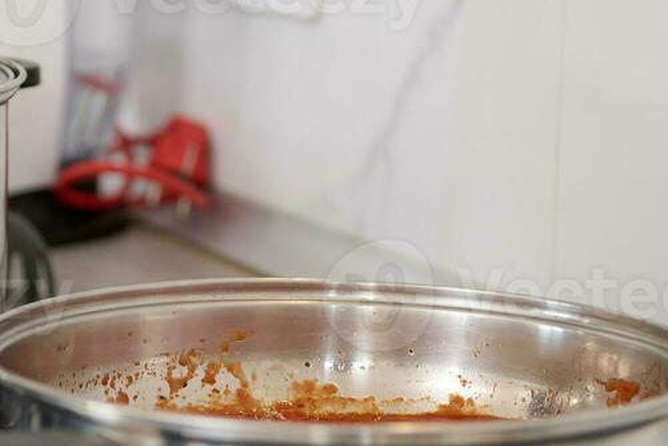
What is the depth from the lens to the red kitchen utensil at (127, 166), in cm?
125.8
